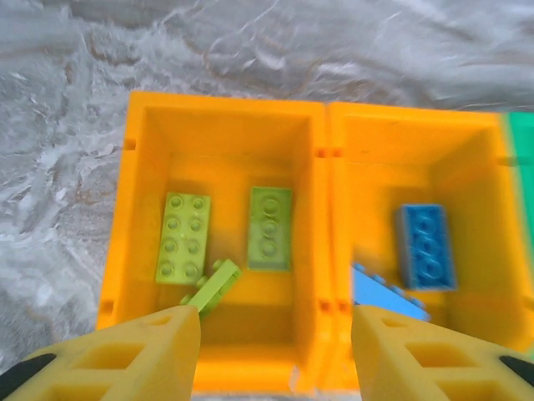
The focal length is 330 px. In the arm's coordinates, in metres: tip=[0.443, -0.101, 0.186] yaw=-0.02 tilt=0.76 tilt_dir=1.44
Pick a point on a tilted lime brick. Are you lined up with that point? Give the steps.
Tilted lime brick: at (213, 286)
Going straight down, the gripper lands at: (252, 311)
Error right in the image ≈ -0.027 m
Error up in the image ≈ 0.016 m
Image right, in the arm's axes = (cos(yaw), sin(yaw)) = (cos(-0.02), sin(-0.02)) = (1.000, -0.020)
Image up, in the arm's axes = (-sin(yaw), cos(yaw)) = (0.020, 1.000)
Move = error right × image right + error up × image up = -0.027 × (1.000, -0.020) + 0.016 × (0.020, 1.000) = (-0.027, 0.017) m
New position = tip + move = (0.443, -0.101) + (-0.027, 0.017) = (0.416, -0.084) m
Length of the move = √((-0.027)² + 0.017²) = 0.032 m
Lined up (within 0.02 m)? 0.032 ≥ 0.02, so no
